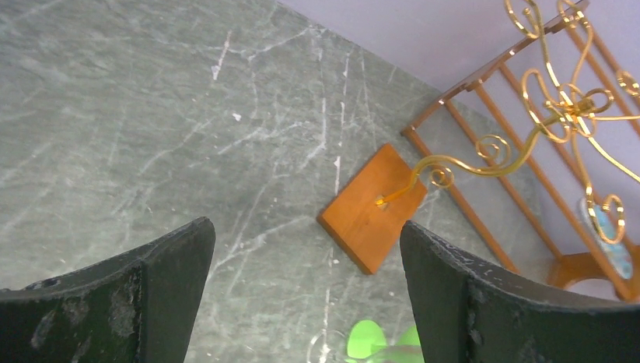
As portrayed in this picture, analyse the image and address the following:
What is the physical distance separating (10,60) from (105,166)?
155 mm

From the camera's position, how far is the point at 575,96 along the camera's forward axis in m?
0.317

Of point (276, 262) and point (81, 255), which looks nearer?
point (81, 255)

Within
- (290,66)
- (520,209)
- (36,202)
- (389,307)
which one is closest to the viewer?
(36,202)

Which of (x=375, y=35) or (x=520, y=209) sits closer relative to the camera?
(x=375, y=35)

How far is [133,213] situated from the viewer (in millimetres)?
385

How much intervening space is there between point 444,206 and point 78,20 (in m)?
0.653

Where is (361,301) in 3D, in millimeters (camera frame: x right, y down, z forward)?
(62, 179, 497)

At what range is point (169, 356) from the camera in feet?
0.344

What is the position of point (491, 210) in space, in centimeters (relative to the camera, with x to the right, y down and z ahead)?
(37.4, 6.4, 73.0)

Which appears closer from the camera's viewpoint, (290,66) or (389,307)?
(389,307)

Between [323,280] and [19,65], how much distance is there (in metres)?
0.450

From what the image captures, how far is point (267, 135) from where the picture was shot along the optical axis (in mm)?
511

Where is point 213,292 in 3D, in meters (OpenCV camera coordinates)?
(-0.128, 0.133, 0.399)

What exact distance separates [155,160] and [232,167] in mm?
97

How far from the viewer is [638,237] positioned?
67.6cm

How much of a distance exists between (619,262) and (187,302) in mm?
790

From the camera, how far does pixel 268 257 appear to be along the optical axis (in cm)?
44.8

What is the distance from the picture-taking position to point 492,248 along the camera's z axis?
0.676 meters

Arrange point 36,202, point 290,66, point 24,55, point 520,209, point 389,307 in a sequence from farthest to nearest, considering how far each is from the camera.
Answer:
point 520,209 → point 290,66 → point 389,307 → point 24,55 → point 36,202

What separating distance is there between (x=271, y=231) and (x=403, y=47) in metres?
0.477

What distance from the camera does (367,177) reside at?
21.93 inches

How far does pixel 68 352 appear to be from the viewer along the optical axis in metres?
0.063
